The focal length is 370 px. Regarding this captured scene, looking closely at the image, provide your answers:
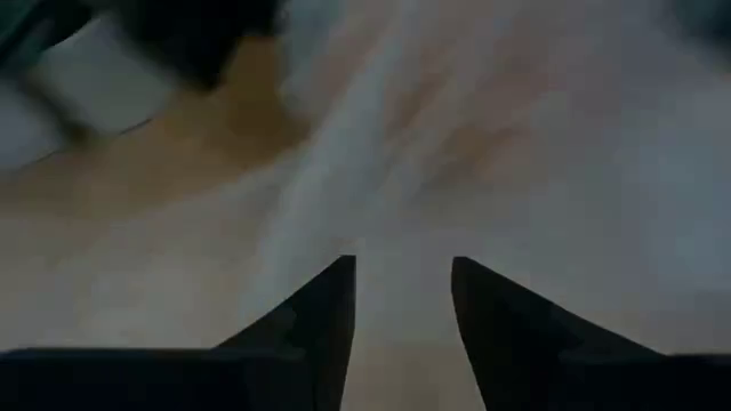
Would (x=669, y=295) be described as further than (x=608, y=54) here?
No

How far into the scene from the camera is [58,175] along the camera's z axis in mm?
310

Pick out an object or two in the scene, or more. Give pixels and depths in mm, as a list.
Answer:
- sheet [400,244]: 191 mm

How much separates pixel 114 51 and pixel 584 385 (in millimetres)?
321

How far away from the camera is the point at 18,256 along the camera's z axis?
0.859 feet

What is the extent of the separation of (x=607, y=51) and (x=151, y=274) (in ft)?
1.032

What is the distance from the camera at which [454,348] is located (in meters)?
0.156

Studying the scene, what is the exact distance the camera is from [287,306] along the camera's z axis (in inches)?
2.88

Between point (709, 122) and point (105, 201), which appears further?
point (105, 201)

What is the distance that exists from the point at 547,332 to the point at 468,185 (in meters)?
0.145

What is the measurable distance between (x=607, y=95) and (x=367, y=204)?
0.153m

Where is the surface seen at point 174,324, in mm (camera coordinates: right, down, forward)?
(-104, 62, 197)

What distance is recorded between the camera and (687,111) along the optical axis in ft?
0.636

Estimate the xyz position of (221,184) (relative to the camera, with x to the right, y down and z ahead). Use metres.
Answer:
(-0.101, -0.017, 0.252)

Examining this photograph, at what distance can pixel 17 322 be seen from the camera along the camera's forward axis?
22.6cm

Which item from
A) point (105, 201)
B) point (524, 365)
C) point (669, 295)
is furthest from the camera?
point (105, 201)

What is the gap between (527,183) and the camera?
19.4 centimetres

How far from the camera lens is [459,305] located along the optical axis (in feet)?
0.326
